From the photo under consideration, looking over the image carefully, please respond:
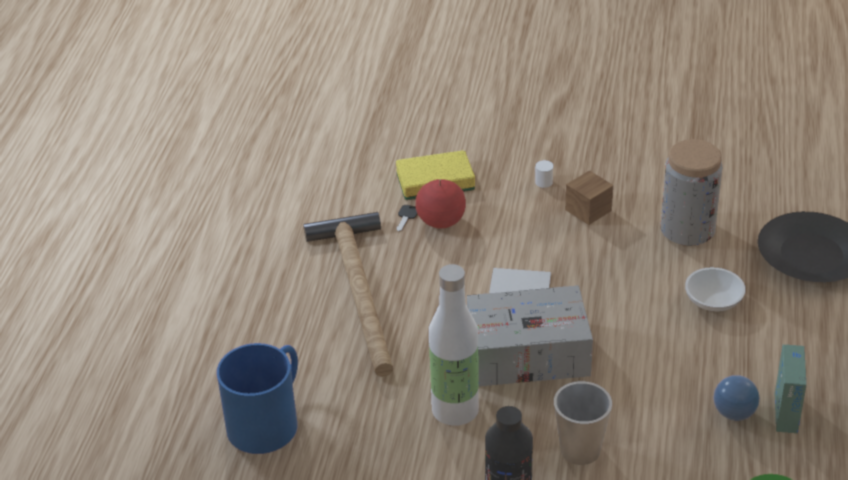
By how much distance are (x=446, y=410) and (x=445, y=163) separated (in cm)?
50.9

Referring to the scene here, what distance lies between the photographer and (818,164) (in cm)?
233.6

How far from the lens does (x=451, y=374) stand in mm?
1891

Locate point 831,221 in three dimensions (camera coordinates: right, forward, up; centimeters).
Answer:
(58.4, 220.9, 2.6)

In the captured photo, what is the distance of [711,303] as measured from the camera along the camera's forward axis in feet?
6.894

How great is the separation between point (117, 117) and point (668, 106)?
0.885 m

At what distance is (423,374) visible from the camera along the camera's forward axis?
2.020m

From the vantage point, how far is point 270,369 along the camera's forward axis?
1.947m

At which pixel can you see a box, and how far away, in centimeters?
[531,335], 197.3 centimeters

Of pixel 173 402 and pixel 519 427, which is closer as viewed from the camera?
pixel 519 427

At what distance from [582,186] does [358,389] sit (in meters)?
0.476

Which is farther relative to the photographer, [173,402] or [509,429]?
[173,402]

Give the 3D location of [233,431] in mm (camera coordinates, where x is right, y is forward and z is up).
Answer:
(-236, 1912, -237)

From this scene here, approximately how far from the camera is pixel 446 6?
106.87 inches

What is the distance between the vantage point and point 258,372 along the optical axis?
6.409ft

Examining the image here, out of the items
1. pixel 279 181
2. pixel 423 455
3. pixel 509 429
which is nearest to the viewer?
pixel 509 429

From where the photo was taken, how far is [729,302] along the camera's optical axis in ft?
6.893

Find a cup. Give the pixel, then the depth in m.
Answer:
[582, 420], 1.912 m

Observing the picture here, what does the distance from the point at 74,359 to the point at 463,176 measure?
2.067ft
